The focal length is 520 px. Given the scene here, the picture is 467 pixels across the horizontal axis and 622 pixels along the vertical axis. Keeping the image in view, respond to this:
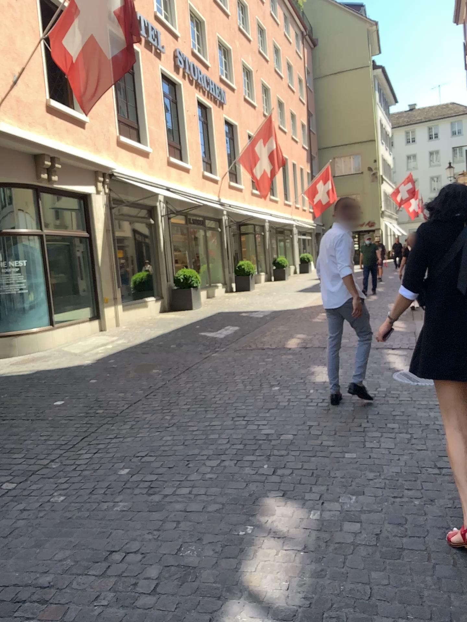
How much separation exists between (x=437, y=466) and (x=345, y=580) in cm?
130

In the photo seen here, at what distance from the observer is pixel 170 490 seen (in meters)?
3.07

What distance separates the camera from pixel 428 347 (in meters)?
2.41

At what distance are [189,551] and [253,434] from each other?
1.57 m

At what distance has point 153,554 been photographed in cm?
241

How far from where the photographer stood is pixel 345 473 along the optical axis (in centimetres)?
312

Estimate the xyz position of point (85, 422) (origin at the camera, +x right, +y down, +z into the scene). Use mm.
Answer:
(-1339, 1019, 4672)

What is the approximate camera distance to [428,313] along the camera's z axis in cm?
242

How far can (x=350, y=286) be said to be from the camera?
172 inches

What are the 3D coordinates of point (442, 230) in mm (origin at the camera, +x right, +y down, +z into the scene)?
(971, -366, 2430)

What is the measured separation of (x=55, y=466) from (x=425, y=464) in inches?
98.0

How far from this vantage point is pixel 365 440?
3654 mm

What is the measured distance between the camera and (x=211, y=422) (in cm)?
429

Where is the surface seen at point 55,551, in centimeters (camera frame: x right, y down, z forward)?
(-87, 118, 254)

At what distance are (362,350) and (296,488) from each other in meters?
1.72

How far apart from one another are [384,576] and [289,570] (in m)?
0.39

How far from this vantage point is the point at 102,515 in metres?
2.86
